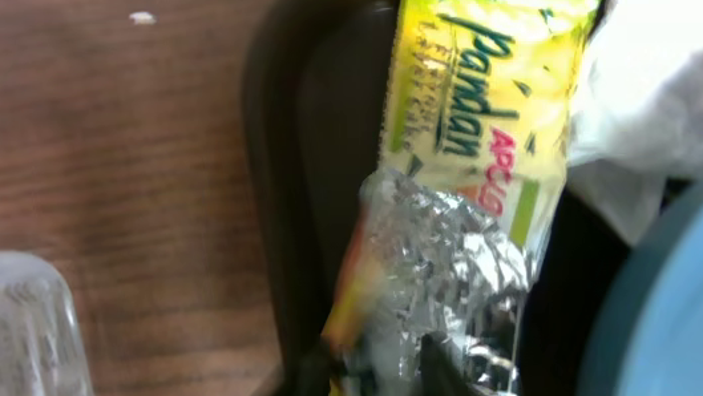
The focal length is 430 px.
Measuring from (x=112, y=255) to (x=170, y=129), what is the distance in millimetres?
44

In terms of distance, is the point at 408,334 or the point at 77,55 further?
the point at 77,55

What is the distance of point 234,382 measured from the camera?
136 mm

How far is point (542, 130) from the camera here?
0.392ft

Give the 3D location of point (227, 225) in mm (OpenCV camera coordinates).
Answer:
(-39, 9, 139)

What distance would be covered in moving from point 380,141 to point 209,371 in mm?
89

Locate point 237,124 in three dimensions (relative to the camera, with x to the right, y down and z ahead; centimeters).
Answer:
(-3.6, -2.4, 14.1)

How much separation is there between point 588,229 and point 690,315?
1.58 inches

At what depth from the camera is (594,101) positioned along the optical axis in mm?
129

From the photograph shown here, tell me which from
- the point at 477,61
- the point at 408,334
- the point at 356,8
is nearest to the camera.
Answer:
the point at 408,334

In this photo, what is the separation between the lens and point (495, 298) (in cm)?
10.4

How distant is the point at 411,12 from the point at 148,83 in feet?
0.29

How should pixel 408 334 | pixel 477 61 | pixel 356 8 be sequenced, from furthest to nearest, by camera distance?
pixel 356 8 → pixel 477 61 → pixel 408 334

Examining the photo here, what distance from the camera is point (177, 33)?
14.5 cm

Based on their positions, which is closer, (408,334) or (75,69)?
(408,334)

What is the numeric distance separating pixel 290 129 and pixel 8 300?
8.4 cm

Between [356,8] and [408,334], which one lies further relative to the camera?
[356,8]

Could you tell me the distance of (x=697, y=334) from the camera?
127mm

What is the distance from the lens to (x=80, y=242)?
0.14m

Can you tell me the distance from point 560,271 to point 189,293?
0.12m

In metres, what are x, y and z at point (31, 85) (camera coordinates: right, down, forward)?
(-0.104, -0.037, 0.145)

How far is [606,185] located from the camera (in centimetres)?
13.4

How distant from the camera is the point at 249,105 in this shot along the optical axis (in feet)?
0.46
